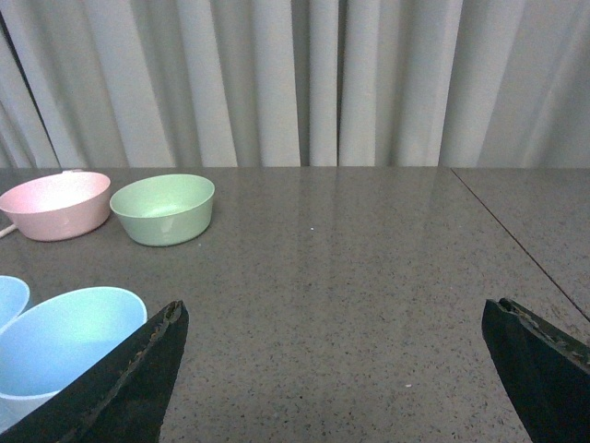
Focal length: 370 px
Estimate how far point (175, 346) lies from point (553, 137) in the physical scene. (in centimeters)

About 75.3 cm

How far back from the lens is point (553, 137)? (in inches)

About 25.1 in

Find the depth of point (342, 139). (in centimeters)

About 62.0 cm

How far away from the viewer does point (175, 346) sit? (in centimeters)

About 9.0 cm

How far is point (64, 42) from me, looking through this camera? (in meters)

About 0.559 m

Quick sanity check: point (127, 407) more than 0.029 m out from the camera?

Yes

